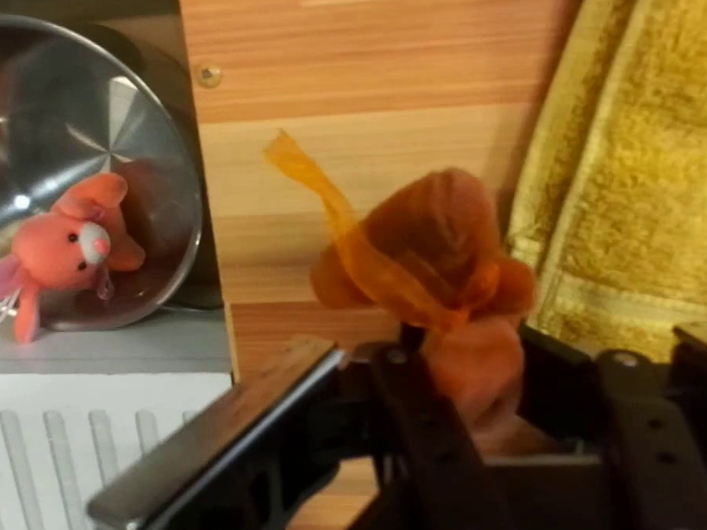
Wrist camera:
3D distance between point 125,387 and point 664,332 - 18.4 cm
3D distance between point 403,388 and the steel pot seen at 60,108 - 23.7 cm
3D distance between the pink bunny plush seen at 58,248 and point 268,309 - 11.4 cm
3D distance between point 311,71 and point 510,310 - 9.2 cm
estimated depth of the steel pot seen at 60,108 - 26.9 cm
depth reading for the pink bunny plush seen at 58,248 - 24.8 cm
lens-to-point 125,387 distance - 21.3 cm
